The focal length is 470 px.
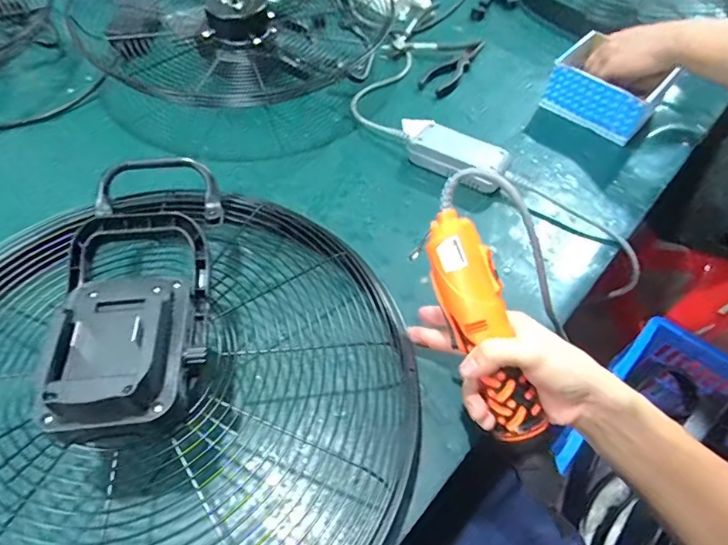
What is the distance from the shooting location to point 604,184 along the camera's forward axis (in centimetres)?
59.0

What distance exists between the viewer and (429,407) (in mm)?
421

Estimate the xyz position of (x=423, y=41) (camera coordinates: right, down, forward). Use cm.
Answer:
(9.5, -37.3, 75.3)

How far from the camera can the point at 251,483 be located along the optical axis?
38.2cm

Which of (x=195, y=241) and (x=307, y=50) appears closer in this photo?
(x=195, y=241)

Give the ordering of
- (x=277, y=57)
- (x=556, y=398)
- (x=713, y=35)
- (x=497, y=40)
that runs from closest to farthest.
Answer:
(x=556, y=398) < (x=713, y=35) < (x=277, y=57) < (x=497, y=40)

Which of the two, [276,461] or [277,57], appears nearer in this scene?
[276,461]

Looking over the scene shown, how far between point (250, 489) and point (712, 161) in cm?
90.5

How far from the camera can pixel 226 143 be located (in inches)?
24.30

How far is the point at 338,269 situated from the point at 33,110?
19.93 inches

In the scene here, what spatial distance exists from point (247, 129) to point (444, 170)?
27.6cm

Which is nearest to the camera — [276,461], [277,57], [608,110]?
[276,461]

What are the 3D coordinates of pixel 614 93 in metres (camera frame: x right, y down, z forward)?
(0.318, -0.228, 0.592)

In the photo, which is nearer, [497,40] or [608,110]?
[608,110]

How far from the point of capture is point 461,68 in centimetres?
71.8

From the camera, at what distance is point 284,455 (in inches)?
15.54

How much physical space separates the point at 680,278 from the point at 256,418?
1175 millimetres

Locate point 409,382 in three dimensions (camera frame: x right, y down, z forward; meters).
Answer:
(0.042, 0.102, 0.432)

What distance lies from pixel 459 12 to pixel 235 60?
42.2 centimetres

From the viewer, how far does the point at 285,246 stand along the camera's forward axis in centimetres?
49.3

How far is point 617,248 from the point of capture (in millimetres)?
528

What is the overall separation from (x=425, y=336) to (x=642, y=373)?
72.3 centimetres

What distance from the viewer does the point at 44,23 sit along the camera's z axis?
0.706 m
